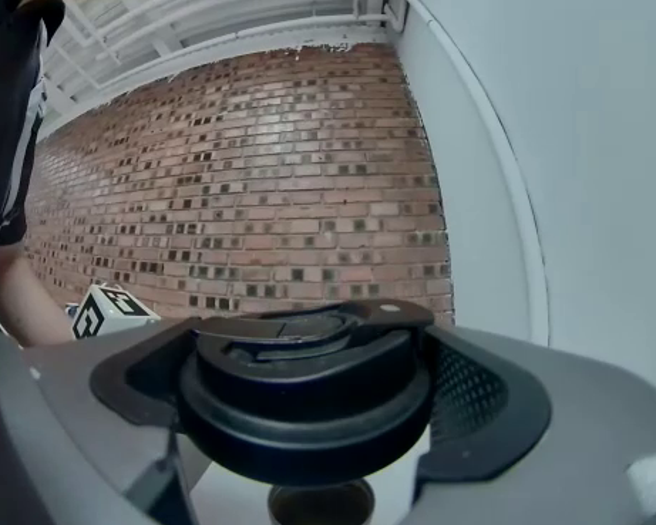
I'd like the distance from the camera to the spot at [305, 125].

822 mm

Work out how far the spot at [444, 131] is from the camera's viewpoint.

652 mm

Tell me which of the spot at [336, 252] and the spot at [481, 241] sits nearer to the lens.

The spot at [481, 241]

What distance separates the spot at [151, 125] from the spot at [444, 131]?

1539 mm

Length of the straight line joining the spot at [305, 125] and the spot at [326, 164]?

228 mm

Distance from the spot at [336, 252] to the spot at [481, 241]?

466 mm

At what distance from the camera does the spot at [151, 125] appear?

864 mm

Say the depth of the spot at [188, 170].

823 mm

